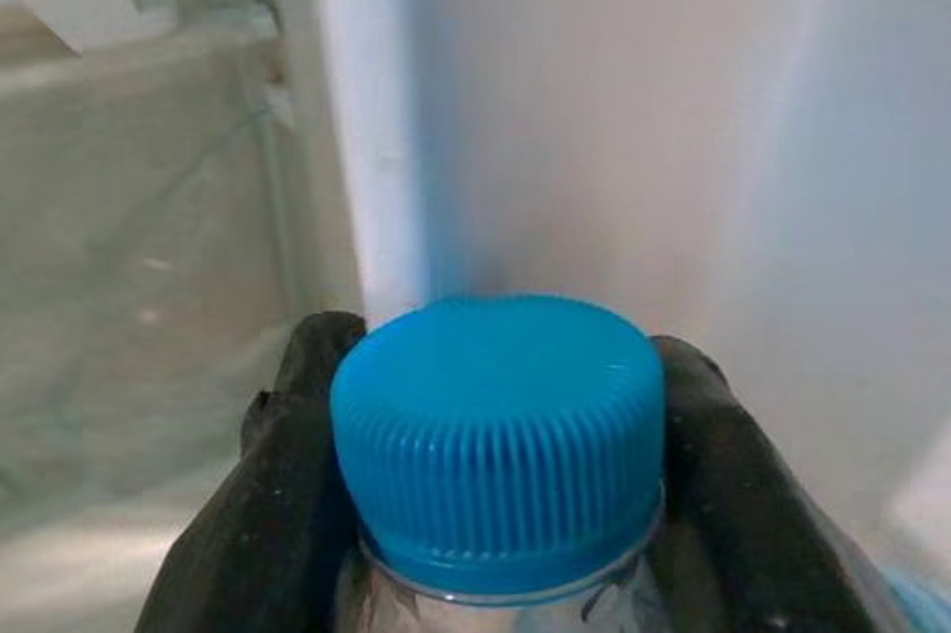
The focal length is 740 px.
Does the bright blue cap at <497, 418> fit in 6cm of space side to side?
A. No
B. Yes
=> B. Yes
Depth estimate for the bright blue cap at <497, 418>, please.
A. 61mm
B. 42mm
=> A. 61mm
